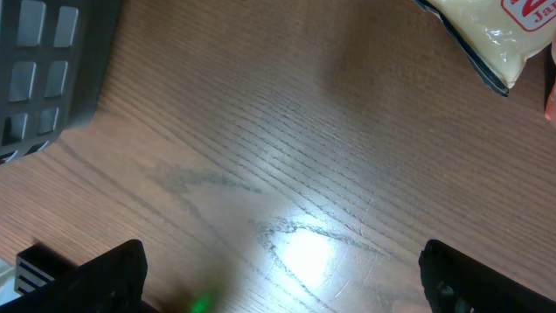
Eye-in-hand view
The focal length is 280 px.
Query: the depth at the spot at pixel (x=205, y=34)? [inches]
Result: 8.1in
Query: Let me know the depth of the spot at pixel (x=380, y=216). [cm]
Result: 21.0cm
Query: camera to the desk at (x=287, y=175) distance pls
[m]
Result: 0.220m
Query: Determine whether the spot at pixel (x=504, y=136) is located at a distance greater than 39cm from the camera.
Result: Nope
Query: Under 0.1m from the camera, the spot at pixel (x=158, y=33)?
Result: Nope
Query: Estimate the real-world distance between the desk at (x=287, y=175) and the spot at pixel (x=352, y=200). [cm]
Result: 5.3cm
